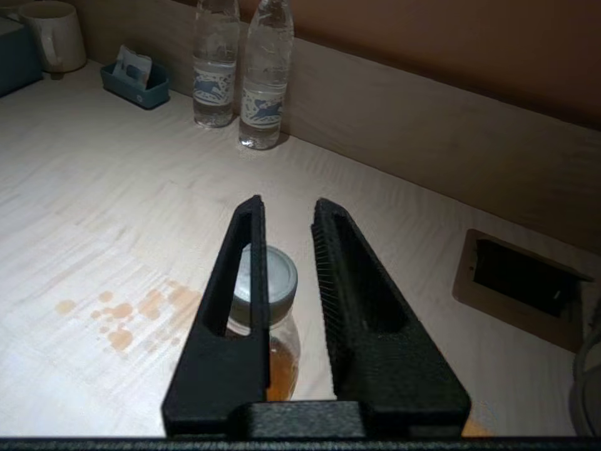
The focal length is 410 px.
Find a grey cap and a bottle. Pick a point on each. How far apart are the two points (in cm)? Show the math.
Grey cap: at (281, 270), depth ≈ 15.8 cm
Bottle: at (217, 27), depth ≈ 54.5 cm
Gap across the image ≈ 29.5 cm
Depth gap = 54.5 − 15.8 = 38.7 cm
Total distance = √(gap across the image² + depth gap²) = √(29.5² + 38.7²) = 48.7 cm
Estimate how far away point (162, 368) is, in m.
0.363
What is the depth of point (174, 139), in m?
0.619
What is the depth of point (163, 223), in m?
0.490
